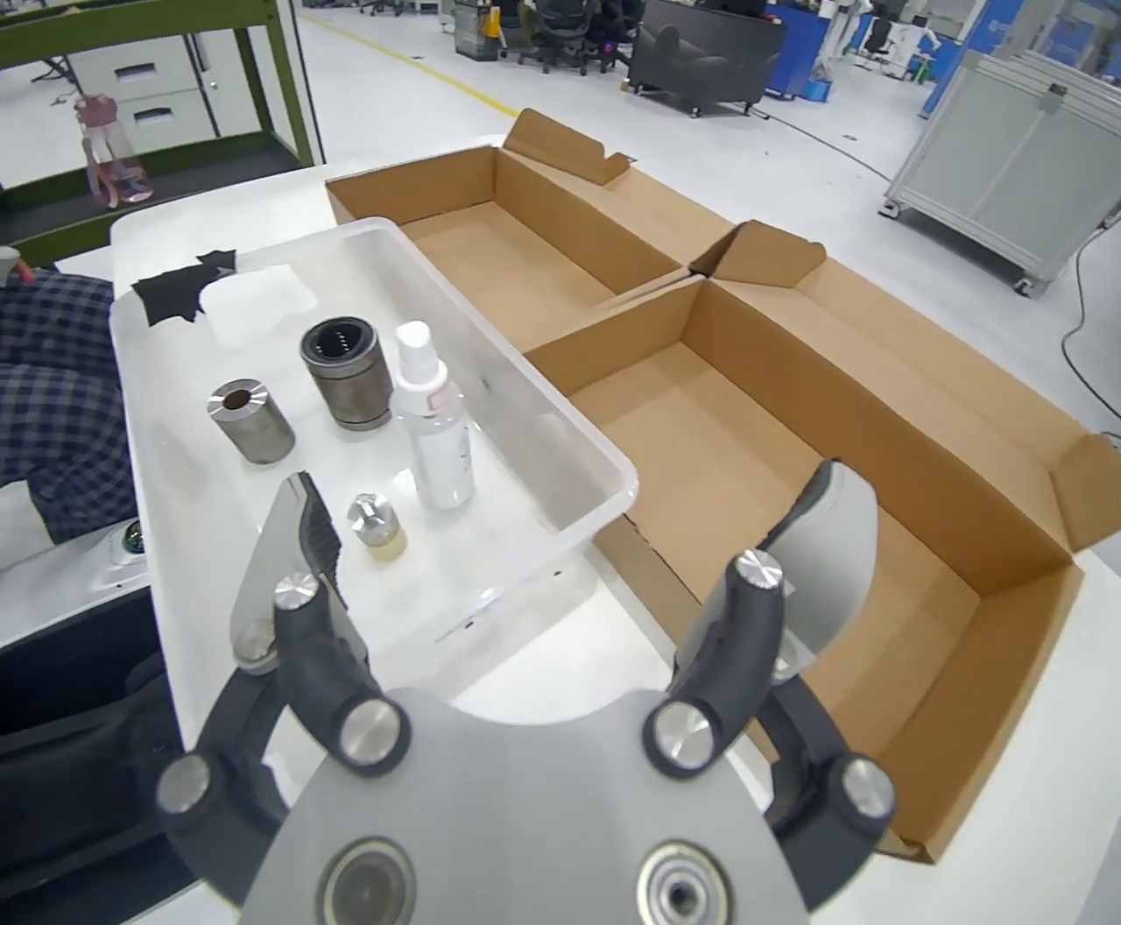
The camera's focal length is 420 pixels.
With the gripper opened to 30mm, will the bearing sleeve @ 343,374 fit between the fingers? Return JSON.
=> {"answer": false}
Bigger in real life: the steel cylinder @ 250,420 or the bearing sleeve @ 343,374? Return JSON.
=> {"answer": "bearing sleeve"}
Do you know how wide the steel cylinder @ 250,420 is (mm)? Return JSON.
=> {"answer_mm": 38}
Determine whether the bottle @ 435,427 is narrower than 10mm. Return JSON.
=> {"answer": false}
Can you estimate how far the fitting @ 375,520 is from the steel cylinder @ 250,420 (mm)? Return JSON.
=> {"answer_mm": 118}
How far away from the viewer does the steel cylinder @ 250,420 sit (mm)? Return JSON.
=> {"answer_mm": 274}
